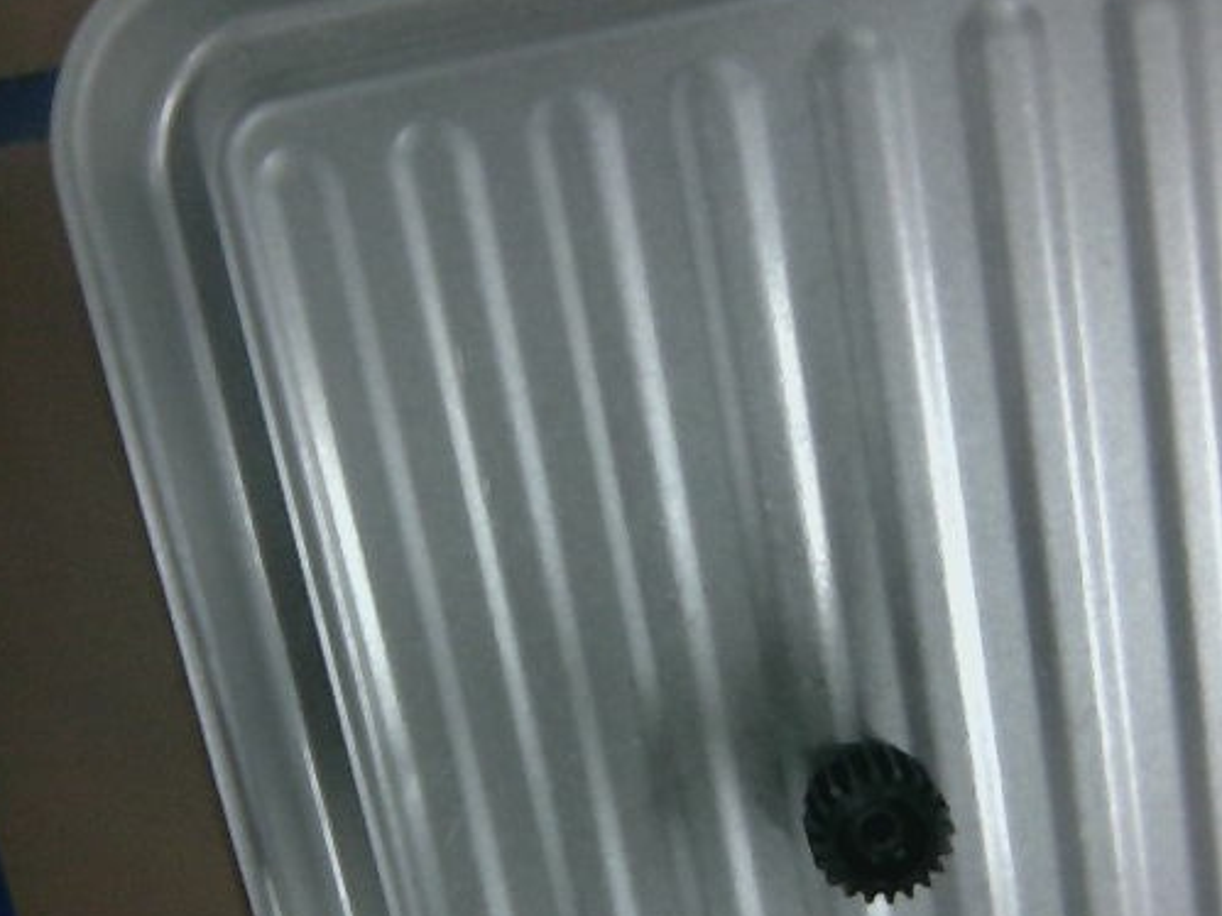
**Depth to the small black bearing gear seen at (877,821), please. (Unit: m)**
approximately 0.170 m

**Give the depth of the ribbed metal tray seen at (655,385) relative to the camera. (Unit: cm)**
approximately 16.7 cm

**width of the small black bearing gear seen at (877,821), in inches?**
approximately 0.8 in

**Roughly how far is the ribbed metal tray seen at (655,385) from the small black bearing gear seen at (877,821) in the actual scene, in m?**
approximately 0.073 m

